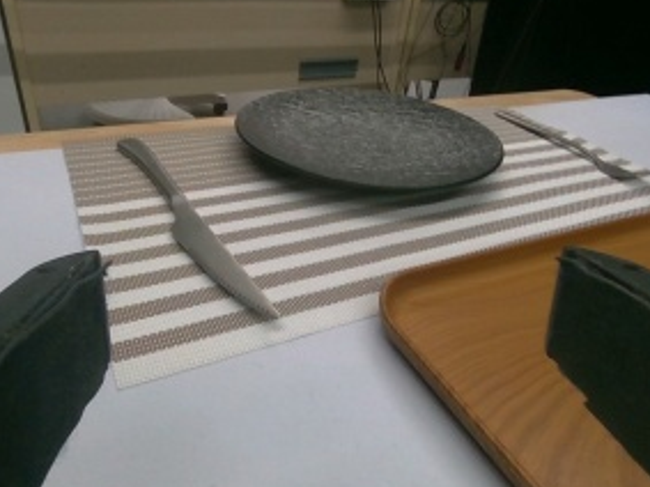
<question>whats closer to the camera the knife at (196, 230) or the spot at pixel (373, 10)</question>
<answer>That would be the knife at (196, 230).</answer>
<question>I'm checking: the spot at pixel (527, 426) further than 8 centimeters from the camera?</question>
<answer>yes</answer>
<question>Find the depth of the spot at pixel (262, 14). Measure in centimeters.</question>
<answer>Estimated at 140.2 centimeters.</answer>
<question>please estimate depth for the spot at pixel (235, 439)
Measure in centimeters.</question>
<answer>That's 17.5 centimeters.</answer>
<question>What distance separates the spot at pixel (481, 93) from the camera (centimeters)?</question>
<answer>It's about 157.7 centimeters away.</answer>
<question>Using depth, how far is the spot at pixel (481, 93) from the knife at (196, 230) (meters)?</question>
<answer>Approximately 1.480 meters.</answer>
